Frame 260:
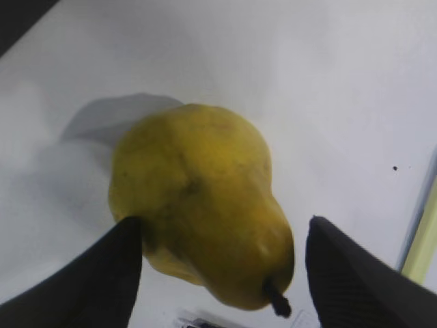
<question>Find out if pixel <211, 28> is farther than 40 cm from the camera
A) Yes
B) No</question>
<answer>B</answer>
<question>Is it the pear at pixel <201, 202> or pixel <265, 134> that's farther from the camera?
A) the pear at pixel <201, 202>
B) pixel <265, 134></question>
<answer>B</answer>
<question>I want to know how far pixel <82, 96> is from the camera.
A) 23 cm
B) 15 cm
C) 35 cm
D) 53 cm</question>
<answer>B</answer>
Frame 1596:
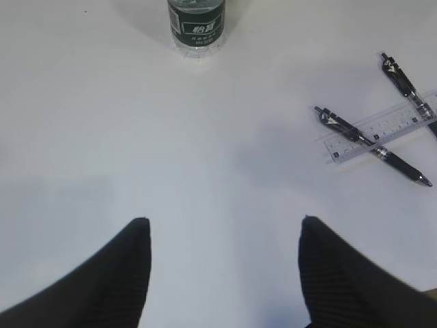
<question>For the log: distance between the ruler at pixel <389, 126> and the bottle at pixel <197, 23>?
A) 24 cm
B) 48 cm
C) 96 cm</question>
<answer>A</answer>
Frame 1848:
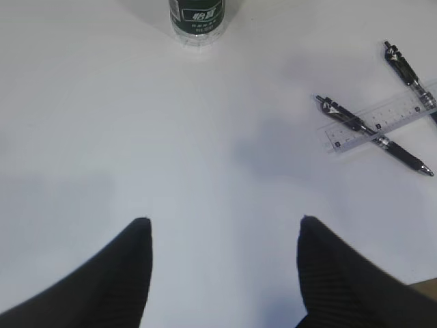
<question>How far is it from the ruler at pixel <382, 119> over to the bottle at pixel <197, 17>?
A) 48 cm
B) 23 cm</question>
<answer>B</answer>
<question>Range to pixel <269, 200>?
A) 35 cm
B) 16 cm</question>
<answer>A</answer>
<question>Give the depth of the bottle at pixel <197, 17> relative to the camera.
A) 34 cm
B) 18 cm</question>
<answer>A</answer>
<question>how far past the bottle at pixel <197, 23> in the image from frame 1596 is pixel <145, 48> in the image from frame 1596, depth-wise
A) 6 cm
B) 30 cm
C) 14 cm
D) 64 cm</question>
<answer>A</answer>
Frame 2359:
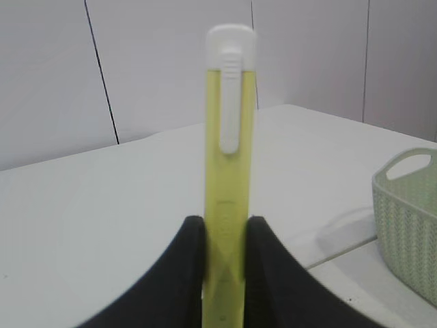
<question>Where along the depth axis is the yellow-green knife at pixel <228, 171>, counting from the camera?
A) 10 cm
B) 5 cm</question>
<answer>A</answer>
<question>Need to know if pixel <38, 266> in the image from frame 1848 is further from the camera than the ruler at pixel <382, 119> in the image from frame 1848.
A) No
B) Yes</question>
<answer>A</answer>
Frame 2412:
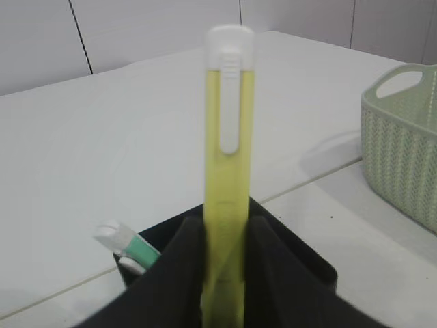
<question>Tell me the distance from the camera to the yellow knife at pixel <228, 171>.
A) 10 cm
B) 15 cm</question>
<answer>A</answer>
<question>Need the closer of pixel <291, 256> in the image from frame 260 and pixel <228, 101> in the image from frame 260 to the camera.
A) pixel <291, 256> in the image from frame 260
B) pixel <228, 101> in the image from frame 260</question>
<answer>A</answer>
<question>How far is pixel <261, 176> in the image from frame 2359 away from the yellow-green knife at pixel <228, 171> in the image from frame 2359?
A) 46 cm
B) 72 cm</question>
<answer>A</answer>
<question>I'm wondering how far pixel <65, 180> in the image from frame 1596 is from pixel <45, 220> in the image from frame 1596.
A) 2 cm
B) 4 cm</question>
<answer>B</answer>
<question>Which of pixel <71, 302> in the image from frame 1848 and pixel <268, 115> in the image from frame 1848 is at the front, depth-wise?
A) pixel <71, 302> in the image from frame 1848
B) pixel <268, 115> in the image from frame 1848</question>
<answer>A</answer>
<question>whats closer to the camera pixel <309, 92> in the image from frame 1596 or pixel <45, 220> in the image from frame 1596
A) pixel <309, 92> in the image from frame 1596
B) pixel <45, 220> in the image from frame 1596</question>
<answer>B</answer>
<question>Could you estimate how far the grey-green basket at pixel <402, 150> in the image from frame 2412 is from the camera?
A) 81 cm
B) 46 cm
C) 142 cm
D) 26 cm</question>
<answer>D</answer>
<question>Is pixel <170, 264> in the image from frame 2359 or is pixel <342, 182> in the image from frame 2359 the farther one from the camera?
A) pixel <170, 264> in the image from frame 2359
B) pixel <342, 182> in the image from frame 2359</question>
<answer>B</answer>
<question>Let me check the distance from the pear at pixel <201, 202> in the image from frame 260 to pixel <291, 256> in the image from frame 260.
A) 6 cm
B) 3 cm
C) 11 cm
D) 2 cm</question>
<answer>B</answer>
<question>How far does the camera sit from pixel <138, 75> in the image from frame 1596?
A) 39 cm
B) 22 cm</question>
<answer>A</answer>
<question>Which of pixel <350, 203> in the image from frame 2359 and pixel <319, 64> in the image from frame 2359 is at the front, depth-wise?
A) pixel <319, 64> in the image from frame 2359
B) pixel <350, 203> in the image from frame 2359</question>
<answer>B</answer>
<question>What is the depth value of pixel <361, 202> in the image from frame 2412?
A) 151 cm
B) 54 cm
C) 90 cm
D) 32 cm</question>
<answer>D</answer>
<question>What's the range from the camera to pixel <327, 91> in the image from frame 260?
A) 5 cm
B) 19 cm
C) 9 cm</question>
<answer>B</answer>
